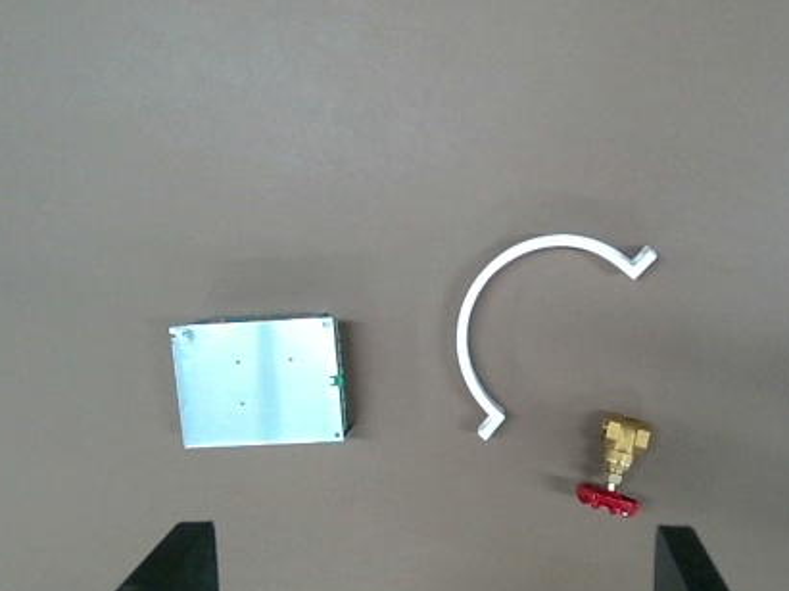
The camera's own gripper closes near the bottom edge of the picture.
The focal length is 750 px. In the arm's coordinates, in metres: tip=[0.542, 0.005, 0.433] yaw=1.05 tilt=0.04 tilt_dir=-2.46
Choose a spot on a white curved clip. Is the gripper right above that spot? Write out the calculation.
White curved clip: pixel (467, 327)
Where the gripper would land: (491, 321)
Offset right in the image ~ -0.019 m
Offset up in the image ~ -0.005 m
Image right, in the arm's axes = (cos(yaw), sin(yaw)) = (cos(1.05), sin(1.05)) = (0.498, 0.867)
Image up, in the arm's axes = (-sin(yaw), cos(yaw)) = (-0.867, 0.498)
Move = offset right * image right + offset up * image up = -0.019 * (0.498, 0.867) + (-0.005) * (-0.867, 0.498) = (-0.005, -0.019) m
Goal = tip + move = (0.542, 0.005) + (-0.005, -0.019) = (0.537, -0.014) m
Distance to move = sqrt((-0.005)**2 + (-0.019)**2) = 0.01965 m
Lined up (within 0.02 m)? 0.01965 < 0.02, so yes
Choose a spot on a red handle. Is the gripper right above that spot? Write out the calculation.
Red handle: pixel (607, 499)
Where the gripper would land: (491, 321)
Offset right in the image ~ 0.089 m
Offset up in the image ~ -0.137 m
Image right, in the arm's axes = (cos(yaw), sin(yaw)) = (cos(1.05), sin(1.05)) = (0.498, 0.867)
Image up, in the arm's axes = (-sin(yaw), cos(yaw)) = (-0.867, 0.498)
Move = offset right * image right + offset up * image up = 0.089 * (0.498, 0.867) + (-0.137) * (-0.867, 0.498) = (0.163, 0.009) m
Goal = tip + move = (0.542, 0.005) + (0.163, 0.009) = (0.705, 0.014) m
Distance to move = sqrt(0.163**2 + 0.009**2) = 0.163 m
Lined up (within 0.02 m)? 0.163 >= 0.02, so no
